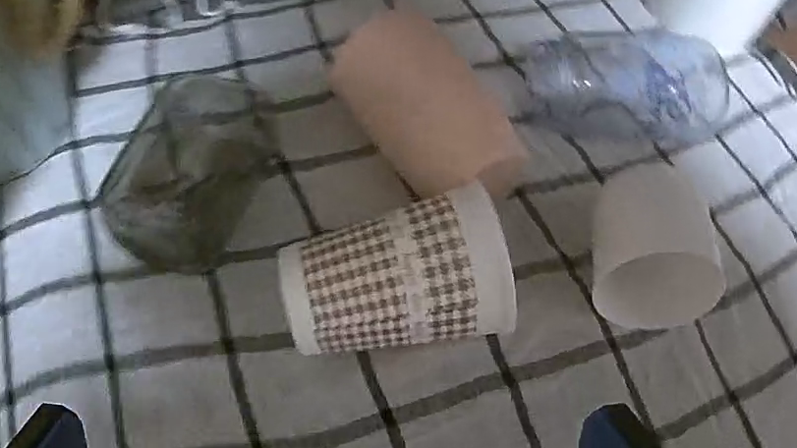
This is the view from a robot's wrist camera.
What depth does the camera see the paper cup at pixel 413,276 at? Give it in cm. 24.0 cm
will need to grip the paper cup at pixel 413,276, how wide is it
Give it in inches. 2.2 in
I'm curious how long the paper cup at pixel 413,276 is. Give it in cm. 9.3 cm
